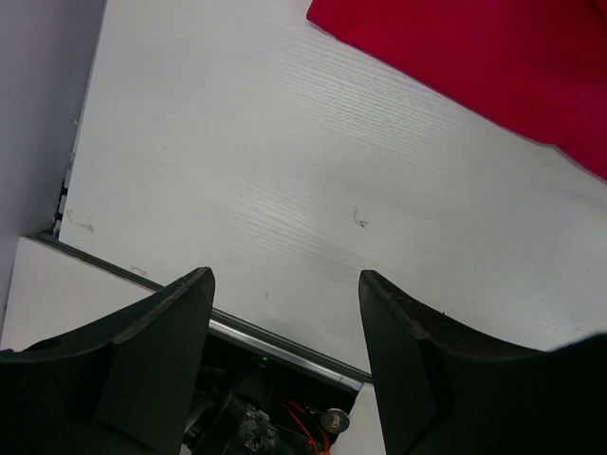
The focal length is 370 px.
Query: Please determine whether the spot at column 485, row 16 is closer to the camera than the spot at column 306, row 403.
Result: Yes.
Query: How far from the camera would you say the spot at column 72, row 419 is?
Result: 2.4 in.
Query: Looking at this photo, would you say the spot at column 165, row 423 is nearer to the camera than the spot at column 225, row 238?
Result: Yes.
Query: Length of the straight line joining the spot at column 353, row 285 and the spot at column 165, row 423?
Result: 10.4 in.
